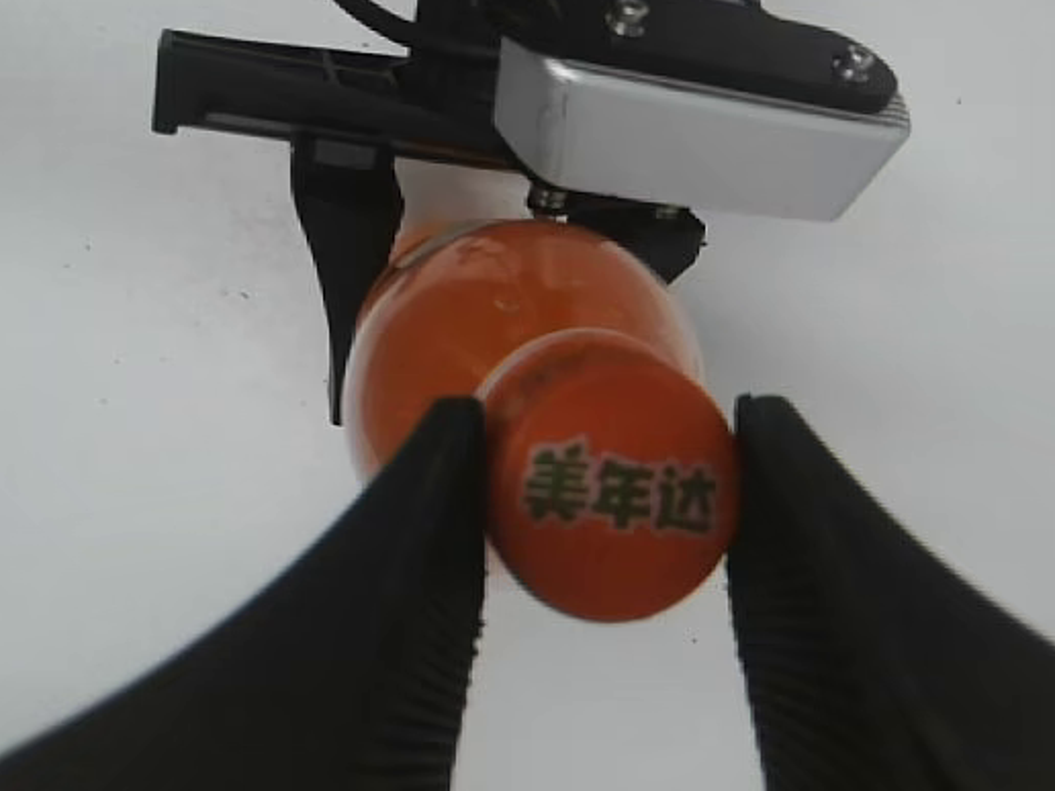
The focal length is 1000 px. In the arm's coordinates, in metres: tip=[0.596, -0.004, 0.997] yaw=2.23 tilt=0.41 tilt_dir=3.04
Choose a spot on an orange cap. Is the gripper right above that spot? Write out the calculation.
Orange cap: at (608, 499)
Where the gripper would land: (612, 475)
Error right in the image ≈ -0.005 m
Error up in the image ≈ 0.004 m
Image right, in the arm's axes = (cos(yaw), sin(yaw)) = (cos(2.23), sin(2.23)) = (-0.612, 0.790)
Image up, in the arm's axes = (-sin(yaw), cos(yaw)) = (-0.790, -0.612)
Move = error right · image right + error up · image up = -0.005 · (-0.612, 0.790) + 0.004 · (-0.790, -0.612) = (0.000, -0.006) m
New position = tip + move = (0.596, -0.004) + (0.000, -0.006) = (0.596, -0.010) m
Length of the move = √(0.000² + (-0.006)²) = 0.006 m
Lined up (within 0.02 m)? 0.006 < 0.02, so yes
